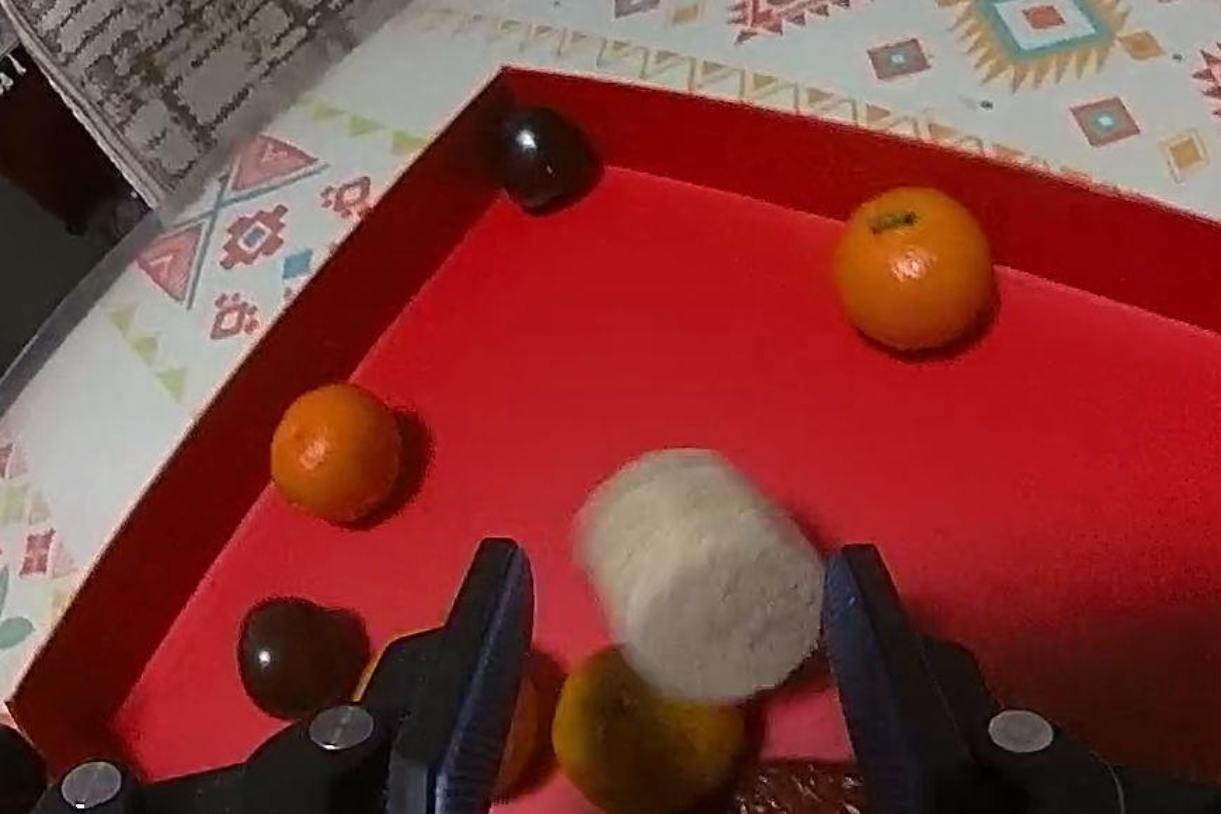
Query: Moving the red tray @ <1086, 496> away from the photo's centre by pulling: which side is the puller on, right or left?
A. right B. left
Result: A
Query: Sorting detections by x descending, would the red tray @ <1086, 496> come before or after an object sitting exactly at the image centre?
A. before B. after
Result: A
